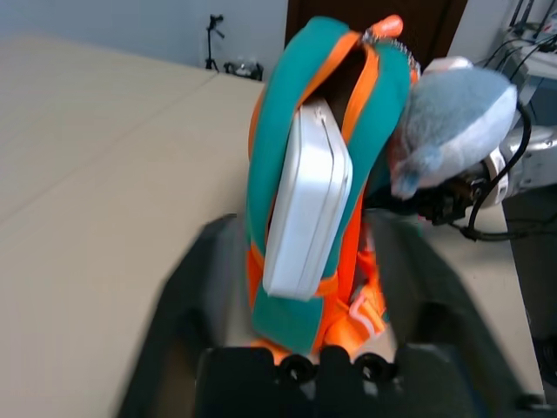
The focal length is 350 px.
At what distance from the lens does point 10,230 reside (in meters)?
0.369

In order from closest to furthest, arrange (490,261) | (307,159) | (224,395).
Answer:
(224,395)
(307,159)
(490,261)

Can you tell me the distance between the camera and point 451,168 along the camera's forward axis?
218mm

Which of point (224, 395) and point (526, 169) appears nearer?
point (224, 395)

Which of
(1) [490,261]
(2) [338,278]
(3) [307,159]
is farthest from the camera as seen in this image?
(1) [490,261]

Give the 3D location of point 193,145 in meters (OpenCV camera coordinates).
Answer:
(-0.134, -0.101, 0.540)

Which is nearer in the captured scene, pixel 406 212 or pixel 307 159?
pixel 307 159

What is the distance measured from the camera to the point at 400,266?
0.091 meters

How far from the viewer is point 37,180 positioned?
0.435 meters

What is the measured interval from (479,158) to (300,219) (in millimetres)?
132

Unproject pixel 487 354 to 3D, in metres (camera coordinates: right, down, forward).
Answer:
(0.040, 0.027, 0.065)

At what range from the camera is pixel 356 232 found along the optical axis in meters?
0.244

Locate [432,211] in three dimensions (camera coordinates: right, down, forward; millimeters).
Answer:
(134, 1, 298)

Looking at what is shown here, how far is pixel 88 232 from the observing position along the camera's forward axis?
38.1 centimetres

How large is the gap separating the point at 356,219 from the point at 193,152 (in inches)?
13.90

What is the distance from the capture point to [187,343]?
0.074 metres

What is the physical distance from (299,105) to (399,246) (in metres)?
0.143

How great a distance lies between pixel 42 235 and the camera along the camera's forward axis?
14.50 inches

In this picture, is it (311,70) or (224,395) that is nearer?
(224,395)

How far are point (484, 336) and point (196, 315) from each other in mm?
61

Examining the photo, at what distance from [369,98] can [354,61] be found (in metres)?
0.041

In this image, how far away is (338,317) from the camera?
0.878 ft

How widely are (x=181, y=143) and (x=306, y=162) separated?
16.41 inches
